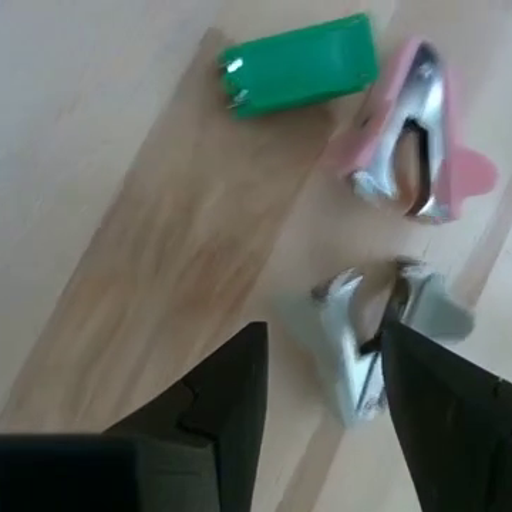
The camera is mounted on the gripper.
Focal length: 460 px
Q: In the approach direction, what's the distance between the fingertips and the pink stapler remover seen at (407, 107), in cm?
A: roughly 4.4 cm
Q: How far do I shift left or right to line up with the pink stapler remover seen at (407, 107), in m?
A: 0.025 m right
